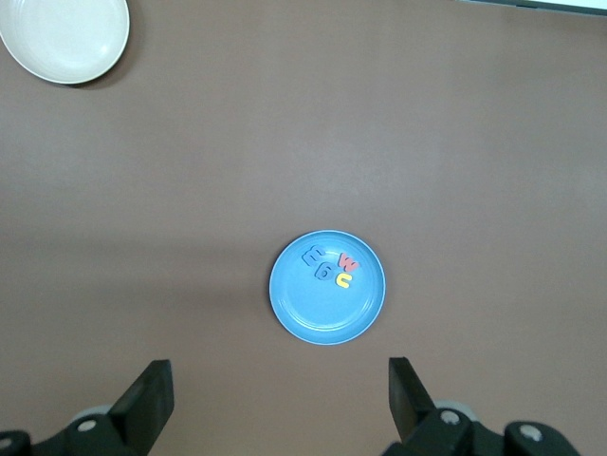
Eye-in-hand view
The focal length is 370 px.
[request] What distance separates the blue plate at [327, 318] from the camera? I need it in centimeters. Tell me briefly.
[reply] 64.4 cm.
[request] Measured side to side, is the blue plate at [327, 318] larger than 10 cm? Answer yes or no.
[reply] yes
[request] Looking at this photo, what's the depth of the cream plate at [64, 33]? I need it in centimeters. Answer in a sentence.
[reply] The camera is 59.0 cm from the cream plate at [64, 33].
[request] what's the real distance the cream plate at [64, 33] to the blue plate at [327, 318]
I need it in centimeters. Answer in a sentence.
[reply] It comes to 64.2 cm.
